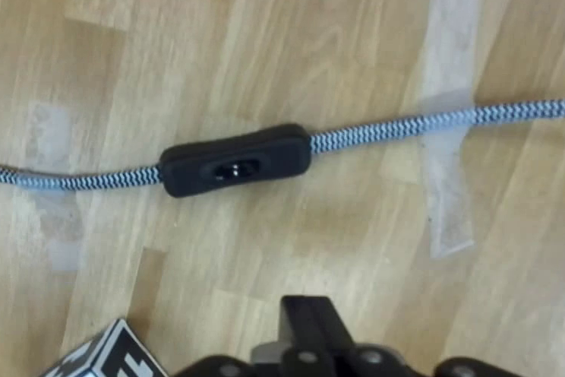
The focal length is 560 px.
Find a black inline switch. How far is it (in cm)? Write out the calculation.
Pixel: (266, 154)
Opposite edges: (161, 175), (309, 146)
Size in pixels = √((309 − 161)² + (175 − 146)²) = 151 px
Actual size ≈ 5.6 cm
Depth = focal length × actual size / size in pixels = 560 × 5.6 / 151 = 20.8 cm
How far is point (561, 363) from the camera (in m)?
0.239
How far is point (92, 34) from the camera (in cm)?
21.7
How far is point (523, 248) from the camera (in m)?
0.229
